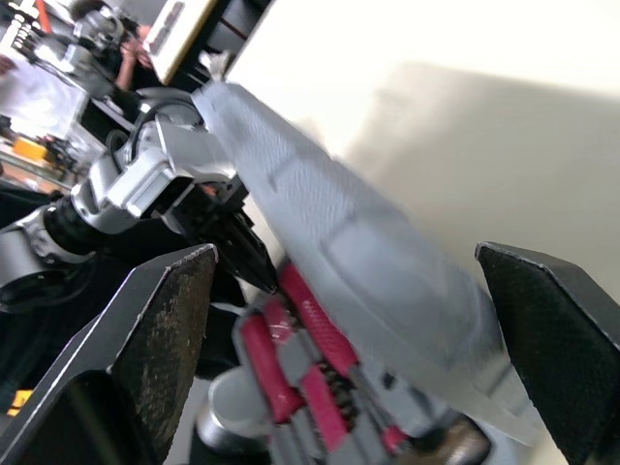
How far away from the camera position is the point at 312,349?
9.24 inches

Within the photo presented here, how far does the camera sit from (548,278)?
0.070 metres

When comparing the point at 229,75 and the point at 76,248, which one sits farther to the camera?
the point at 229,75

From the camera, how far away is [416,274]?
0.284 feet

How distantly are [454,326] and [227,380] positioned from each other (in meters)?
0.416

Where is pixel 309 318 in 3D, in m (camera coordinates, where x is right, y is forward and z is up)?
(-0.001, 0.246, -0.053)

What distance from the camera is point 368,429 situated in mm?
186

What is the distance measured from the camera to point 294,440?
219mm

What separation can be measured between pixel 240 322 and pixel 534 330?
0.811ft

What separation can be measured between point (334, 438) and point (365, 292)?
14.2 centimetres

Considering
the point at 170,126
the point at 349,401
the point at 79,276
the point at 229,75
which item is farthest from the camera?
the point at 229,75

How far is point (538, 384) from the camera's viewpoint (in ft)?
0.245

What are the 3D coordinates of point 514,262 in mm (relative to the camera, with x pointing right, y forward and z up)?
(44, 81, -6)

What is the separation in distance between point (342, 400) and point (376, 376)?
0.025 meters

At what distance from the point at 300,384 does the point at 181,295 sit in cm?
17.3

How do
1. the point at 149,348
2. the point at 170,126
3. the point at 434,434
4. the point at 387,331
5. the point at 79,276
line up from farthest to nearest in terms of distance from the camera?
the point at 79,276 → the point at 170,126 → the point at 434,434 → the point at 387,331 → the point at 149,348

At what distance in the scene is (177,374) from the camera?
0.240 ft

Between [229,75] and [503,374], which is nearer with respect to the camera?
[503,374]

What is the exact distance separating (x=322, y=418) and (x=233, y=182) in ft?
0.565

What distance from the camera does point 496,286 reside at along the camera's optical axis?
8.7cm

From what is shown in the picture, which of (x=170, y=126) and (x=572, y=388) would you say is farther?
(x=170, y=126)

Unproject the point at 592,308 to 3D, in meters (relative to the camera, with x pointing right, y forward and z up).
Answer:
(0.047, 0.062, -0.012)

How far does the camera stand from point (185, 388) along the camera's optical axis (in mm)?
77
